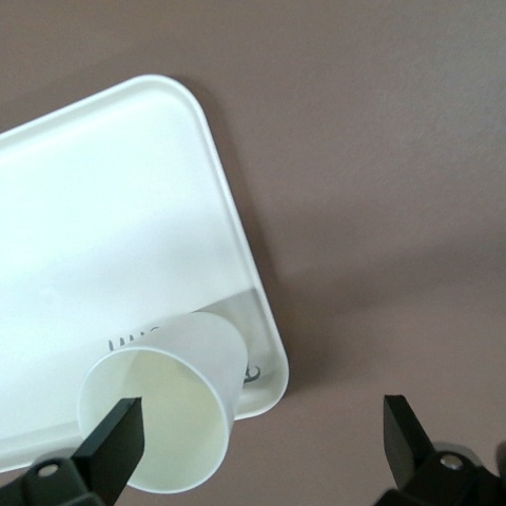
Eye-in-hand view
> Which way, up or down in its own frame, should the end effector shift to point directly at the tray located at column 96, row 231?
up
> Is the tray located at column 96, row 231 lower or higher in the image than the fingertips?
higher
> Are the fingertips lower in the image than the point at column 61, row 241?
yes
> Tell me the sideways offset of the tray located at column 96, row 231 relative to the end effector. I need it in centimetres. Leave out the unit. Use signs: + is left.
+11.5
